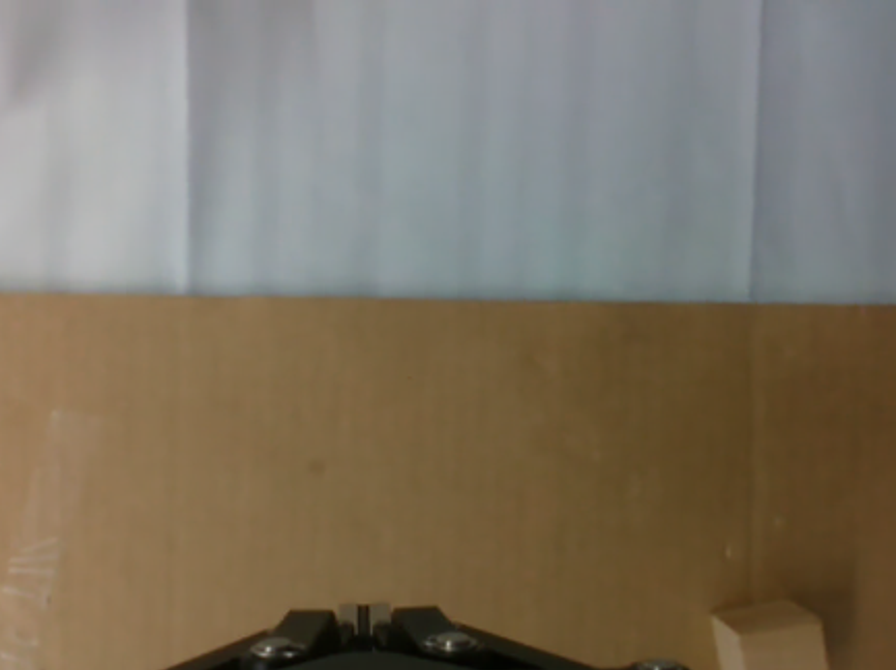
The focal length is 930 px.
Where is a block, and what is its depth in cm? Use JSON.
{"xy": [770, 654], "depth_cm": 33.8}
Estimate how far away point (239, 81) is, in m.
0.35
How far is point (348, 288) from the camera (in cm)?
35.7
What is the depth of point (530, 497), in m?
0.35
